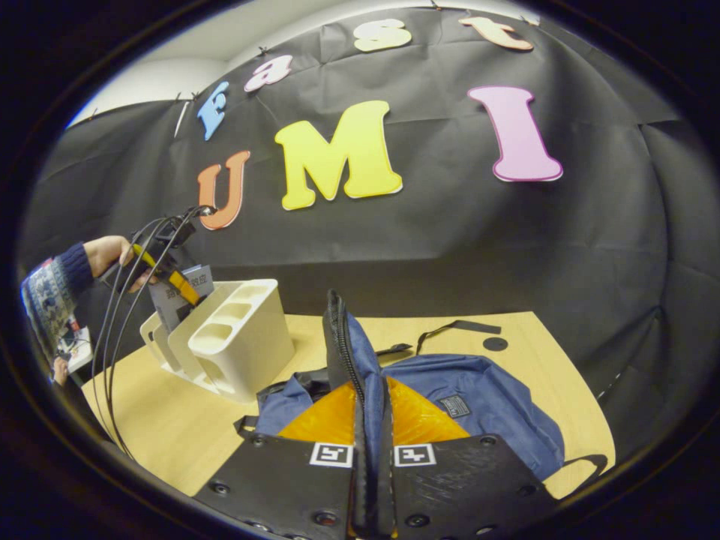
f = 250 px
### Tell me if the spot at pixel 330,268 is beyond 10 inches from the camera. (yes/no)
Yes.

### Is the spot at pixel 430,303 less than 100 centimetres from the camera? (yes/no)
Yes.

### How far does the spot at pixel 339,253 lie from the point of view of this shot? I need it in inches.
Approximately 24.9 inches.

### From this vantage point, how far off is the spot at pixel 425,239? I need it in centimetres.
Approximately 54.4 centimetres.

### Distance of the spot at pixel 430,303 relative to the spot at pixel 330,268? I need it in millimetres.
Approximately 282 millimetres.

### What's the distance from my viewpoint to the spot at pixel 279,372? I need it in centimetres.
Approximately 44.0 centimetres.

